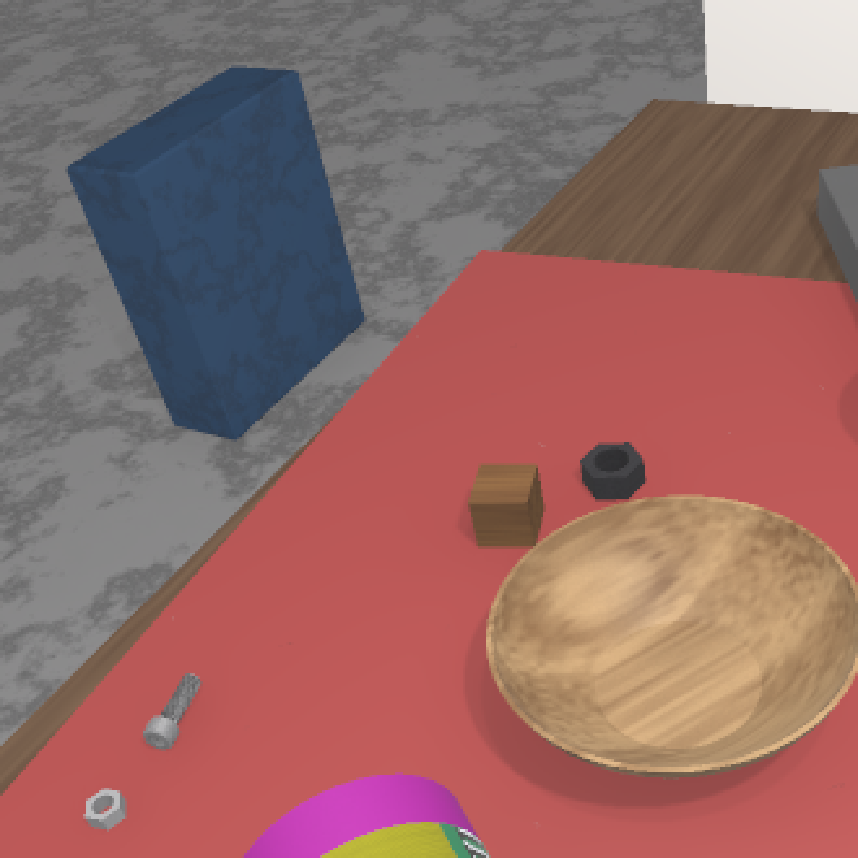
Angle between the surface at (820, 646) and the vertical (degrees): 46°
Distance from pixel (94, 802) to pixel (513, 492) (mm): 156 mm
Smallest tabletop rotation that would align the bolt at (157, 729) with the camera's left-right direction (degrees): 72°
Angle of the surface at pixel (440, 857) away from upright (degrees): 54°
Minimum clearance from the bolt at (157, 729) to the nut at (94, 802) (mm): 18 mm
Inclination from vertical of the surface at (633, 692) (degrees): 90°
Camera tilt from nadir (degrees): 55°
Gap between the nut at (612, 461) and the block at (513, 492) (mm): 17 mm
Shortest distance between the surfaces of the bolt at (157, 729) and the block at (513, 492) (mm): 99 mm
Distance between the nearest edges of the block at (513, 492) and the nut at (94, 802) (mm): 135 mm
